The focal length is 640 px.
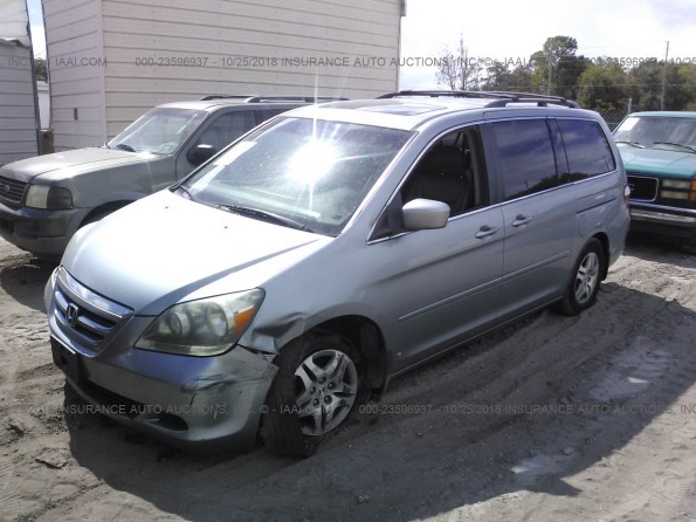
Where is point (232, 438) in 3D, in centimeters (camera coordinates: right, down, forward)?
(-57, 87, 314)

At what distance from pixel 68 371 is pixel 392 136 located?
2381mm

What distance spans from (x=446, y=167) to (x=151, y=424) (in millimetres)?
2620

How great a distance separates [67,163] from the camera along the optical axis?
6483 mm

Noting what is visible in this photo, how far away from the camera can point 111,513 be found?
2967 mm

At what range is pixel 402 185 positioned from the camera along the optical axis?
387 centimetres

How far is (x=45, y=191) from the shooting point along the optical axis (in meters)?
6.08

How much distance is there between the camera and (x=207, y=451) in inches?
124

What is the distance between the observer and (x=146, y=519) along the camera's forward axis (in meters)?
2.94

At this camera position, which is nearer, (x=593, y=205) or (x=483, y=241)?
(x=483, y=241)

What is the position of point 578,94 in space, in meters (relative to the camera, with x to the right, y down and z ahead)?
(10.30, -7.45, 28.58)

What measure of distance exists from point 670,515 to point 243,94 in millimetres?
11115

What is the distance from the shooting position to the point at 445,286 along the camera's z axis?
4094mm

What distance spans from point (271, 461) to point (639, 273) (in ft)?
19.0

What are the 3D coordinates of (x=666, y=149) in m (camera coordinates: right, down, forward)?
(4.71, -1.65, 9.45)

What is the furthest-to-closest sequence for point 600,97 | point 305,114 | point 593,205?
1. point 600,97
2. point 593,205
3. point 305,114

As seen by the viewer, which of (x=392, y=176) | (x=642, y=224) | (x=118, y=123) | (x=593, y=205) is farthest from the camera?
(x=118, y=123)

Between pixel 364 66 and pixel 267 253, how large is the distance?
38.8 feet

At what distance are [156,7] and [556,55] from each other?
20.4 meters

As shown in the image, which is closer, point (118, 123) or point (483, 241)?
point (483, 241)

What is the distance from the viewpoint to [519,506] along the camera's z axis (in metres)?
3.19

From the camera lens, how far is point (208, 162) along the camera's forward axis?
4.75 meters

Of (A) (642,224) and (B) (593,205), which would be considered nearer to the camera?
(B) (593,205)
